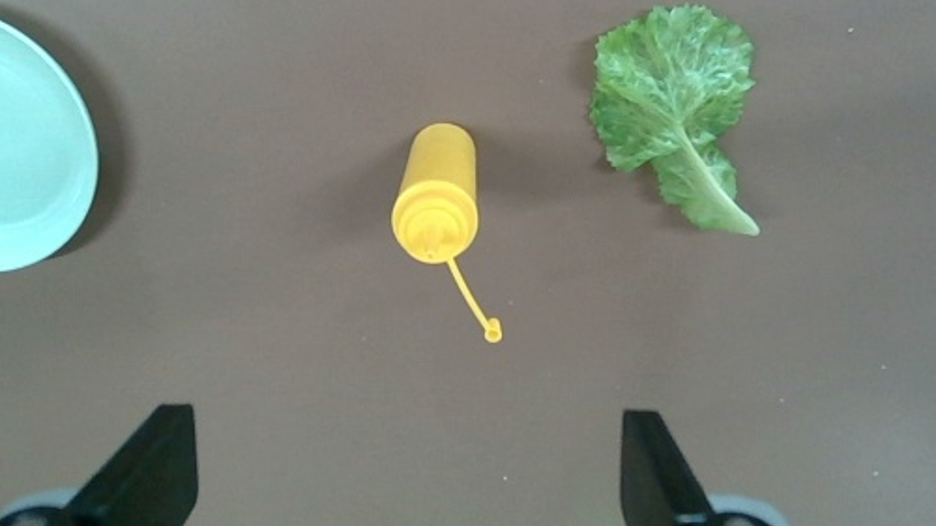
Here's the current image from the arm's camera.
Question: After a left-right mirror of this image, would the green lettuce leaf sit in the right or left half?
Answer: left

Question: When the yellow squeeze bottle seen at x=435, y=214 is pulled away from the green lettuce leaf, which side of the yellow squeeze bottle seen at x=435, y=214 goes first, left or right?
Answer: left

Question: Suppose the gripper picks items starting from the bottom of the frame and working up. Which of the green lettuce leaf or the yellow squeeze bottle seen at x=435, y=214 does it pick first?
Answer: the yellow squeeze bottle

